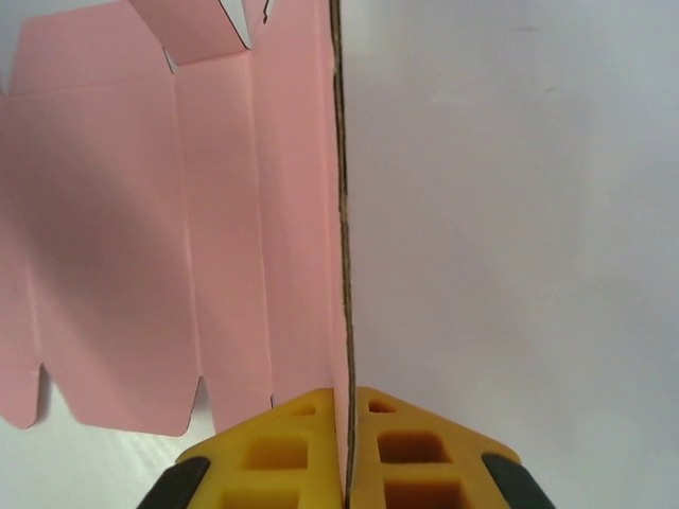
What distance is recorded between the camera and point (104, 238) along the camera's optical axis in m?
0.205

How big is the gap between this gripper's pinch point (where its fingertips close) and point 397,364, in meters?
0.143

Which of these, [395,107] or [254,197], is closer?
[254,197]

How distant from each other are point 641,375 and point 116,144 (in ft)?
1.008

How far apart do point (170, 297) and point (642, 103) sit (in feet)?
0.947

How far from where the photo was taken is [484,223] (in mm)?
237

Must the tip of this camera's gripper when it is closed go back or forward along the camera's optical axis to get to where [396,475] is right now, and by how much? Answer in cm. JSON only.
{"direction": "back", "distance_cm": 3.3}

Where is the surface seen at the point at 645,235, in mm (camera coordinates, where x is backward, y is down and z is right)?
(-238, -10, 177)

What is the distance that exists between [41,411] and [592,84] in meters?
0.365

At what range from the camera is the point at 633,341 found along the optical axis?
0.234 meters

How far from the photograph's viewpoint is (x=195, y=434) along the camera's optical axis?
0.218 m

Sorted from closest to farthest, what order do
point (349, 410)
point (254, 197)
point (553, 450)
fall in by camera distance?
point (349, 410), point (254, 197), point (553, 450)

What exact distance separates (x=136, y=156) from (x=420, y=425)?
0.186 meters

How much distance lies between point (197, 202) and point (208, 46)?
70 mm

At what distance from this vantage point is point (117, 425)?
0.726 feet

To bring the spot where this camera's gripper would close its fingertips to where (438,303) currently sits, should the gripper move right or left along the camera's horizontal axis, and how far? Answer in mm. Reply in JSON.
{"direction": "right", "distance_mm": 54}

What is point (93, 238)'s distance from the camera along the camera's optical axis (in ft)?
0.675

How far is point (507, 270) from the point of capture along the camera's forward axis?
236mm

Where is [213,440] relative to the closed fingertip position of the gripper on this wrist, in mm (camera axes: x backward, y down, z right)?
(26, -5, -22)

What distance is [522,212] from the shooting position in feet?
0.781

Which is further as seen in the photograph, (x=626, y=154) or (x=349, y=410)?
(x=626, y=154)

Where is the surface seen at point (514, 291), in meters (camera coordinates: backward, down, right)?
(-0.235, 0.021, 0.098)

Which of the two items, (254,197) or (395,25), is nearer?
(254,197)

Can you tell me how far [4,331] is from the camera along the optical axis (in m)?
0.218

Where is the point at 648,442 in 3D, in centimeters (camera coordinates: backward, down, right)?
(-23.1, 10.6, 17.3)

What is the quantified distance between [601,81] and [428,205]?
0.129 m

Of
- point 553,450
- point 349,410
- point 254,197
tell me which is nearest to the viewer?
point 349,410
